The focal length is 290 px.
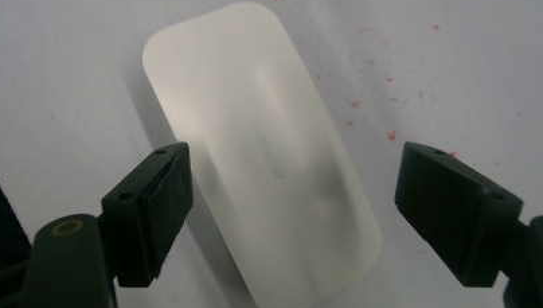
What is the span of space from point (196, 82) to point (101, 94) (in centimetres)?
5.2

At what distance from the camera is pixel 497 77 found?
18.0cm

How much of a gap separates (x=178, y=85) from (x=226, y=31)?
0.03 m

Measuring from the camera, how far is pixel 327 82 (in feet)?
0.52

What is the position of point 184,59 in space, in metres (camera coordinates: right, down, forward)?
(-0.034, -0.037, 0.116)

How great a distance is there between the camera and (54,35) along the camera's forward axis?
0.13 metres

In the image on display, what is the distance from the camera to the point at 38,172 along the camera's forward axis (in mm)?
126

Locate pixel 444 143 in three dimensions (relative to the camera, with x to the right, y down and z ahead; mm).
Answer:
(100, -6, 169)

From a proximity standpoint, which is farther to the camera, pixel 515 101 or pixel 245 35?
pixel 515 101

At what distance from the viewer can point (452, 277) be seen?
0.16 metres

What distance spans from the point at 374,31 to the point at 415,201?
11.5 centimetres

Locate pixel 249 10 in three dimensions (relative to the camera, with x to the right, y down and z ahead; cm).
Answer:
(-1.0, -6.2, 12.5)

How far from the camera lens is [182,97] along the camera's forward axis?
0.11 metres

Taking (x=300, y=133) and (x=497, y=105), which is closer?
(x=300, y=133)

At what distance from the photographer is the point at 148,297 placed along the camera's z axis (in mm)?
132

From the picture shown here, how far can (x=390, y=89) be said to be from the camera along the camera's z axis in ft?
0.54

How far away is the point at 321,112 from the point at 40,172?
0.407 ft

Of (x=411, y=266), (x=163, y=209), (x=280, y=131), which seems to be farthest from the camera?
(x=411, y=266)

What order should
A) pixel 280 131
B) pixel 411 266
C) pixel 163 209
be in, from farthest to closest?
pixel 411 266, pixel 280 131, pixel 163 209

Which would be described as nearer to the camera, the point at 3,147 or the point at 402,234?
the point at 3,147

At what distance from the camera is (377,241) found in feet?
0.41

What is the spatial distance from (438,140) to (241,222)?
12.6cm

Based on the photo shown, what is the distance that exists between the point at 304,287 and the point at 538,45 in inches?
8.41
